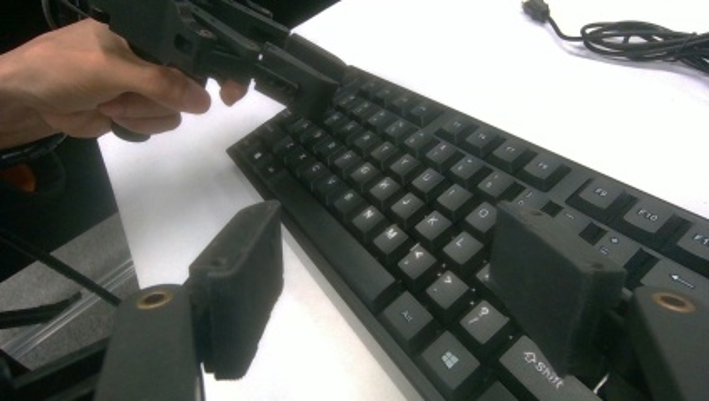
### How far from the Shift key at pixel <527, 366> is the space bar at pixel <363, 271>? Reply in plain English.
0.08 m

### When you look at this picture and think about how far things are from the camera, which would you say is nearer, the space bar at pixel <363, 271> or the keyboard at pixel <392, 176>? Reply in plain English.
The space bar is nearer.

